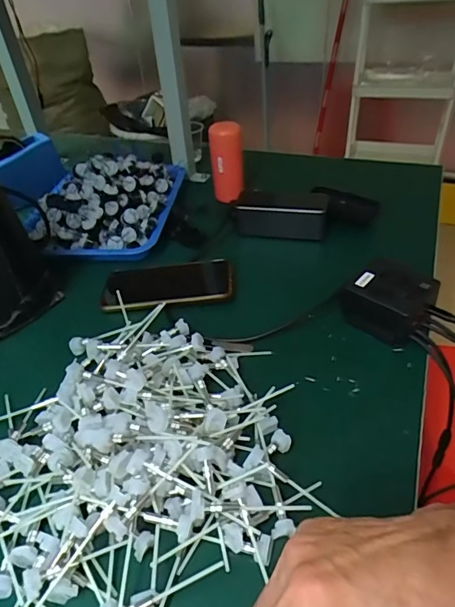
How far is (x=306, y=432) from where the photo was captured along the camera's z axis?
1.265 feet

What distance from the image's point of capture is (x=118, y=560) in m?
0.312

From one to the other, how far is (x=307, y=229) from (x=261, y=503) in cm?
39.9

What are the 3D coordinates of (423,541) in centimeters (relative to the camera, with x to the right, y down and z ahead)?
(9.3, 11.2, 20.3)

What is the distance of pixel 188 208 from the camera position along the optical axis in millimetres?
711

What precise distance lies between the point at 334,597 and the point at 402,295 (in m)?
0.324

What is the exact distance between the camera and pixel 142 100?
1927 mm

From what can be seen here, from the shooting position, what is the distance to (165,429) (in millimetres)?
340

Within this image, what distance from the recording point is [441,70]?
6.586 feet

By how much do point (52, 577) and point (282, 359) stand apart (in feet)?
0.892

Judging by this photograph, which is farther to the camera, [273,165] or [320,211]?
[273,165]

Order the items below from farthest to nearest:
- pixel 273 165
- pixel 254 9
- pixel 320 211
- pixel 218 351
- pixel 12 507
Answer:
pixel 254 9, pixel 273 165, pixel 320 211, pixel 218 351, pixel 12 507

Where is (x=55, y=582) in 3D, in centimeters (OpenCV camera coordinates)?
(-11.7, 19.0, 29.2)

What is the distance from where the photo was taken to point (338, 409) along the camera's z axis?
40.6 centimetres

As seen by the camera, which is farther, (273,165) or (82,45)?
(82,45)

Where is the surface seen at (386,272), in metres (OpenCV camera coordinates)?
(0.175, -0.034, 0.474)

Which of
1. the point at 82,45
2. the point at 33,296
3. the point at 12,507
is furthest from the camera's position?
the point at 82,45

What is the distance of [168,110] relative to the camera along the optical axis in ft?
2.409

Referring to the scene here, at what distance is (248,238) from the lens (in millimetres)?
640

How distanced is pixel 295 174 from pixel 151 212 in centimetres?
38.3

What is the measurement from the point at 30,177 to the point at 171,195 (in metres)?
0.254

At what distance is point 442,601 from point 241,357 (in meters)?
0.293

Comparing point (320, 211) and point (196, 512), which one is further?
point (320, 211)
